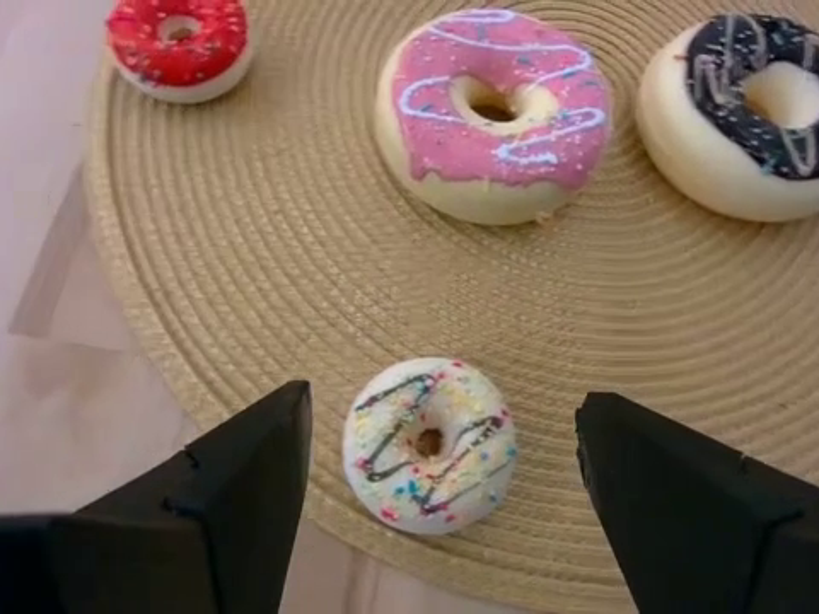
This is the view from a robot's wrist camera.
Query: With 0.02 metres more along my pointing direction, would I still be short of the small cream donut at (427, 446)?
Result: Yes
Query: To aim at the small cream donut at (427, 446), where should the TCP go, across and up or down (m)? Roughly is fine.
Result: Left: 0.00 metres, then down: 0.03 metres
